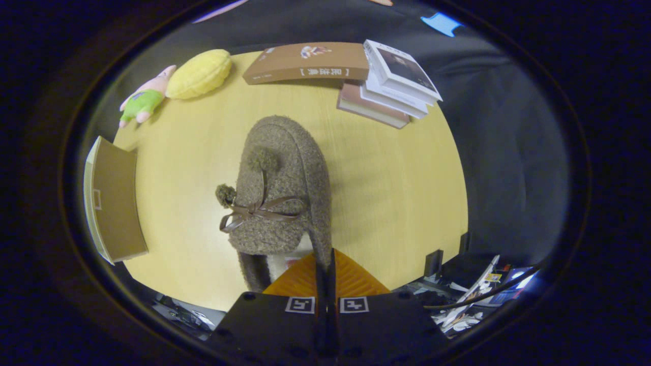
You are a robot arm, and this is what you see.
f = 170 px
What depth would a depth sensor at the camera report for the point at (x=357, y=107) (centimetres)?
~30.9 centimeters
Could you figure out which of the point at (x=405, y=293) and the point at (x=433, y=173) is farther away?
The point at (x=433, y=173)
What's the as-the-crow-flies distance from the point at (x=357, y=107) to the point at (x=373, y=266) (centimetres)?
~37.6 centimeters
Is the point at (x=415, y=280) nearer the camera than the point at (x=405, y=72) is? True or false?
False
